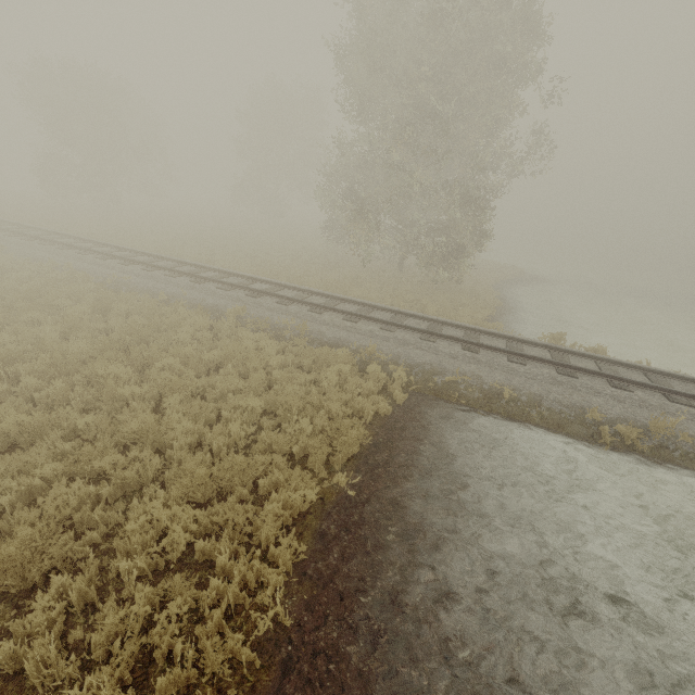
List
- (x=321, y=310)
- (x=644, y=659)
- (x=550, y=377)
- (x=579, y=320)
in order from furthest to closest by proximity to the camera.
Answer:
(x=579, y=320), (x=321, y=310), (x=550, y=377), (x=644, y=659)

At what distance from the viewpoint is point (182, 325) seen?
10969 millimetres

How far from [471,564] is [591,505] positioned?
3278mm

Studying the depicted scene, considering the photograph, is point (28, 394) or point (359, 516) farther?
point (28, 394)

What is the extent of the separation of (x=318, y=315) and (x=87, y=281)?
951cm

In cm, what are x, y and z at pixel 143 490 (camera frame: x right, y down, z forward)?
(-322, 226, 549)

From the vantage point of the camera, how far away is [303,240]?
34.1 metres

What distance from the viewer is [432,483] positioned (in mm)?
6645

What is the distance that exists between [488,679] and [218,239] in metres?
29.7

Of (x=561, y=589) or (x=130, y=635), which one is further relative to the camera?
(x=561, y=589)

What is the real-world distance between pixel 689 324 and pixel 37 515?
1316 inches

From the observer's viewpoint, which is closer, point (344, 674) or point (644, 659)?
point (344, 674)

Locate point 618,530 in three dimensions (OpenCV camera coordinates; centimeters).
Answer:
(493, 333, 632)

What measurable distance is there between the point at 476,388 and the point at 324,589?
6.70 m

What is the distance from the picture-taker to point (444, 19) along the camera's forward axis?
14367 mm

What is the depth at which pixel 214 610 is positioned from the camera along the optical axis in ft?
12.7

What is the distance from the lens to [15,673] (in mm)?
3463

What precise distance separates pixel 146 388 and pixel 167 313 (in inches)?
215

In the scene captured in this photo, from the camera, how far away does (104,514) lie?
194 inches

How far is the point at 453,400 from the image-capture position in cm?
952

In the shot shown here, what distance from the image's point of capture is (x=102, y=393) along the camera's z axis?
24.4 ft

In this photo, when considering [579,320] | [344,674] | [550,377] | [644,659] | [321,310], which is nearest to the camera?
[344,674]
